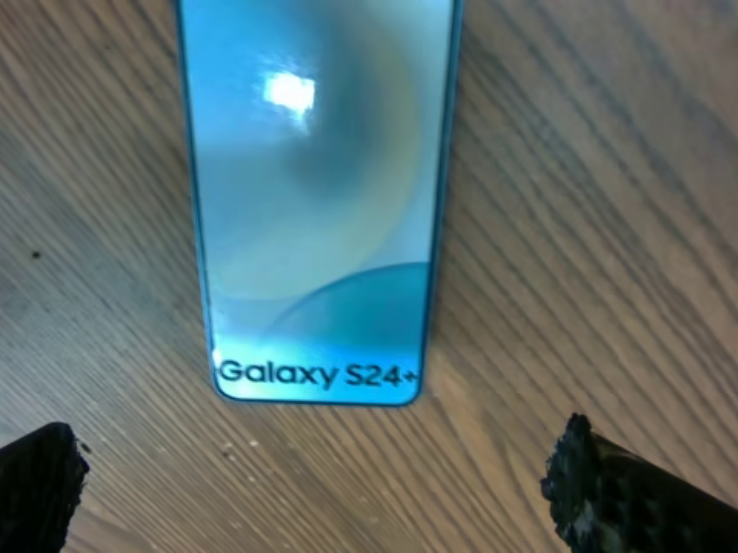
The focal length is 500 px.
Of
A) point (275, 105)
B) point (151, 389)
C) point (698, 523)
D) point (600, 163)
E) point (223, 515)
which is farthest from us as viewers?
point (223, 515)

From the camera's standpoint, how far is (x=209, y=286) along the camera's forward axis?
0.162 meters

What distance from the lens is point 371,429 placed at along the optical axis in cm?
19.8

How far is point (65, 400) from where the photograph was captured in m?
0.187

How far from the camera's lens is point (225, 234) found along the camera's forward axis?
0.155 m

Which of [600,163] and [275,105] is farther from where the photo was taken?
[600,163]

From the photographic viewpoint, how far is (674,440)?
0.206 metres

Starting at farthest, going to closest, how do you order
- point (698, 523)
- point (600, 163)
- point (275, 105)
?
point (600, 163)
point (275, 105)
point (698, 523)

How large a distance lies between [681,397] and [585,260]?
0.073 metres

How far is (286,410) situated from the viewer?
0.193 metres

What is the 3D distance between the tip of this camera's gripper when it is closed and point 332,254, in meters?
0.076

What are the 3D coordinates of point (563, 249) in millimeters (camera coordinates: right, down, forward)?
(64, -9, 171)

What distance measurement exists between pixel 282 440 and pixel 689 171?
0.170m

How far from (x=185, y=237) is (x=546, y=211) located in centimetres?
11.9

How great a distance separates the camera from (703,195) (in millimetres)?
167

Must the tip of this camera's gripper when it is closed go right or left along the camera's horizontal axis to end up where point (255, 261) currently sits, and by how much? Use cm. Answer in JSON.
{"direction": "left", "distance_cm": 2.7}

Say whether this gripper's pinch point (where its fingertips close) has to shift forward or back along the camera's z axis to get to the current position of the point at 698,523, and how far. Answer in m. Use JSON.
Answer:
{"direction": "back", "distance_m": 0.028}

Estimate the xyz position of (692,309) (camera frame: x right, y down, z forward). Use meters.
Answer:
(0.112, 0.012, 0.183)

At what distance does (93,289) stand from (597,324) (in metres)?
0.179

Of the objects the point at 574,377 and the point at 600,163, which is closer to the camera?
the point at 600,163

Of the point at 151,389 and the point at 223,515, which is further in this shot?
the point at 223,515

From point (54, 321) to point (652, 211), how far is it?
21.0 centimetres

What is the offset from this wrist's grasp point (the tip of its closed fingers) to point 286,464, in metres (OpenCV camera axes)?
(-0.025, 0.044, 0.109)

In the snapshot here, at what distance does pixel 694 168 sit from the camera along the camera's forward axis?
163 mm

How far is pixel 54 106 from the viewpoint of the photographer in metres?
0.144

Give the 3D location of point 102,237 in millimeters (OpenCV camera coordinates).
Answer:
(-91, -13, 161)

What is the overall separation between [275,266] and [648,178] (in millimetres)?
120
